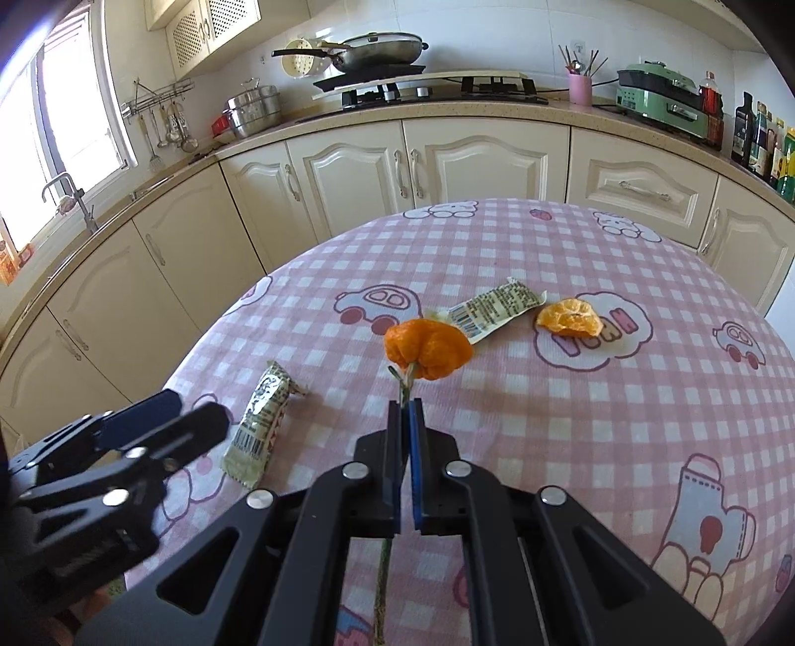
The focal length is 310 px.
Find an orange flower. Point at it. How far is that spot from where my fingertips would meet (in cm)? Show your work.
Where the fingertips would meet: at (403, 417), depth ≈ 12.9 cm
Orange flower: at (437, 348), depth ≈ 12.3 cm
Forward = object depth - fingertip depth = 12.3 - 12.9 = -0.6 cm
Right of the fingertips ≈ 1.4 cm
Down from the fingertips ≈ -3.0 cm
Distance = √(forward² + right² + down²) = √((-0.6)² + 1.4² + (-3.0)²) = 3.4 cm
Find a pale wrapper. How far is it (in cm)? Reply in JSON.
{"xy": [244, 460], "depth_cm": 13.6}
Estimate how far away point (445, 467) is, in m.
0.08
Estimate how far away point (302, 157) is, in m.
0.80
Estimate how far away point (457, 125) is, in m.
0.58
